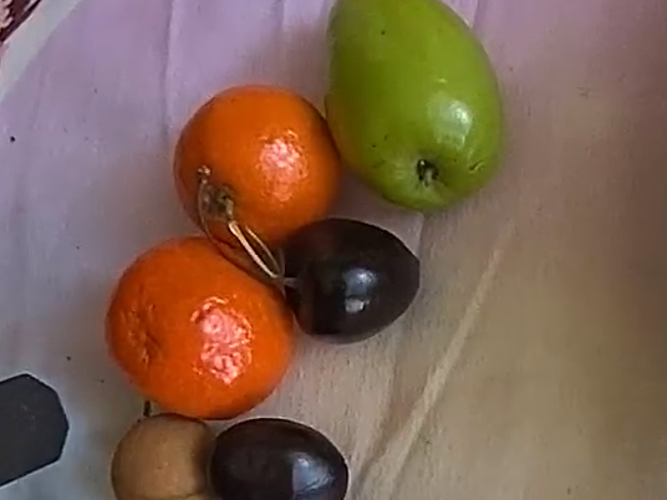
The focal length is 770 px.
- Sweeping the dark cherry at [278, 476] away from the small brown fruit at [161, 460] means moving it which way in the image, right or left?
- right
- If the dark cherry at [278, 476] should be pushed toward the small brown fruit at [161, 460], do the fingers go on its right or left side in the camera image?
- right
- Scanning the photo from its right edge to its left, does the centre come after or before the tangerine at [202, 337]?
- before
